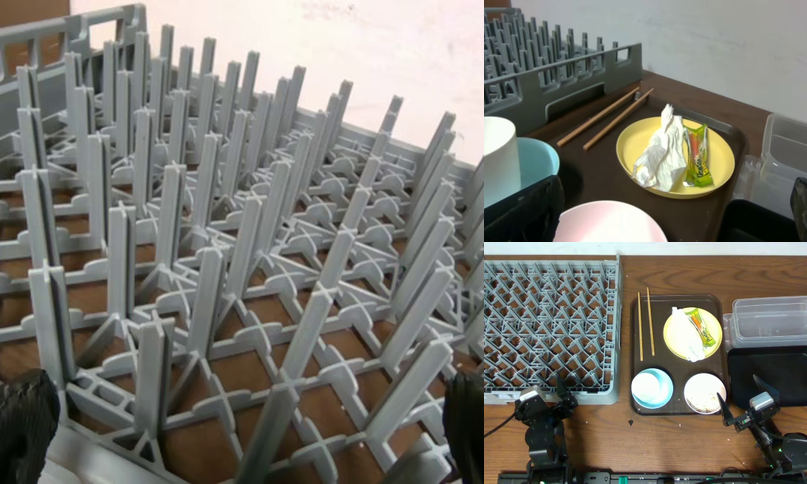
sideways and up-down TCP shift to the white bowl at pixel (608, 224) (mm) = left: 67, down: 130
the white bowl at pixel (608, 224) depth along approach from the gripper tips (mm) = 94
